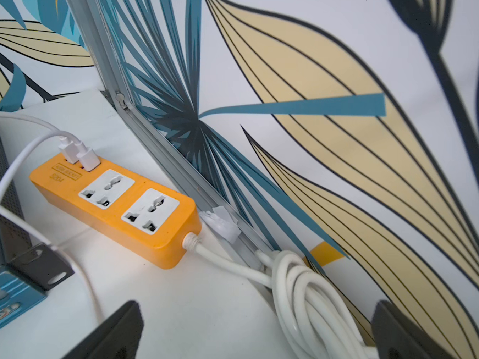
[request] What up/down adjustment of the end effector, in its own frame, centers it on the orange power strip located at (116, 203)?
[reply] 2.1 cm down
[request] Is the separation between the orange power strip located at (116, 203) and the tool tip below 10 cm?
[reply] no
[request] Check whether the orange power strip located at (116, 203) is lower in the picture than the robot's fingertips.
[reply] no
